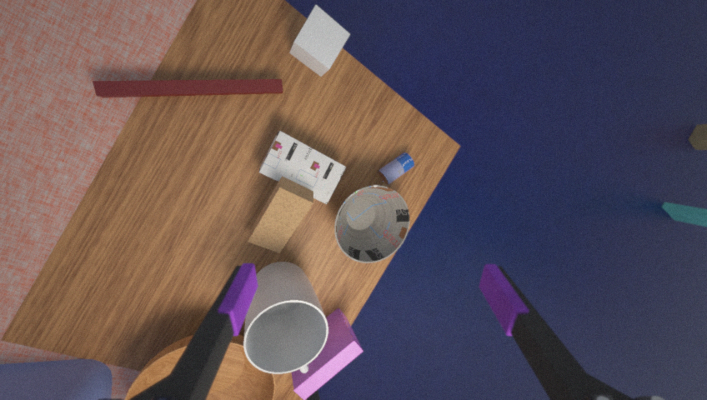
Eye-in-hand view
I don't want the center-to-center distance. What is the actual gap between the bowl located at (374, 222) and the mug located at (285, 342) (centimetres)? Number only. 6.1
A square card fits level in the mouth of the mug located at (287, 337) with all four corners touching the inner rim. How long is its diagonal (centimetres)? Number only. 9.0
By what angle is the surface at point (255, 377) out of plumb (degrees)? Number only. 49
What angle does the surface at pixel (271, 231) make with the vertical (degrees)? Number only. 67
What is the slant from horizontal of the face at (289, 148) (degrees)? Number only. 0
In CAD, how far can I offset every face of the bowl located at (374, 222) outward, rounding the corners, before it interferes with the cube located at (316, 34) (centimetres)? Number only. 15.0
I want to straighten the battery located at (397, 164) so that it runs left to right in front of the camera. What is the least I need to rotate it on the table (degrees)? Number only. 32
